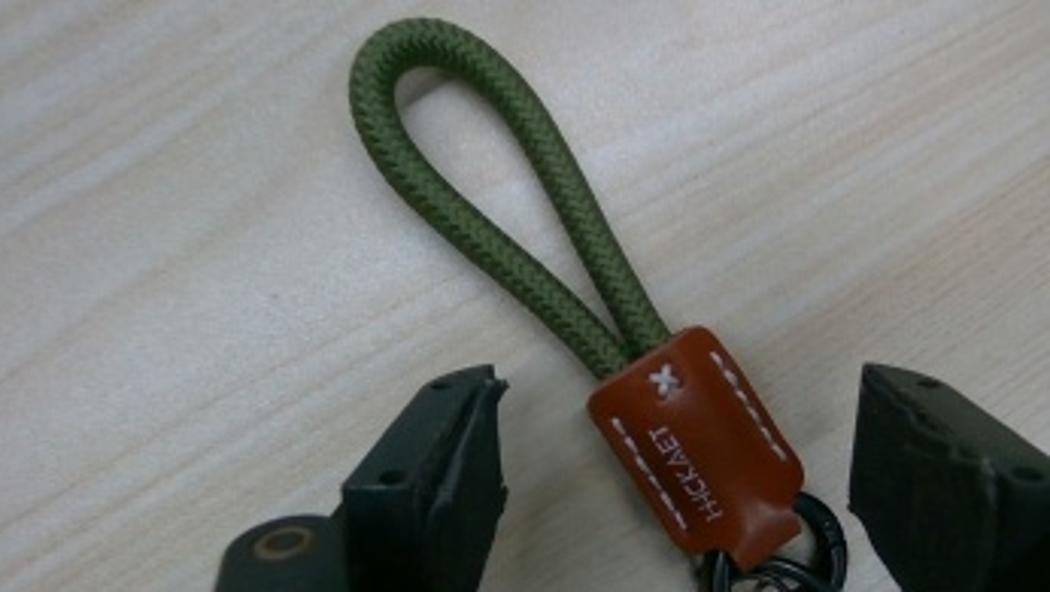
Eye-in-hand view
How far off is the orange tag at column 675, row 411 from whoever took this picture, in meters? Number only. 0.103
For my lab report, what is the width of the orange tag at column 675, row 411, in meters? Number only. 0.023
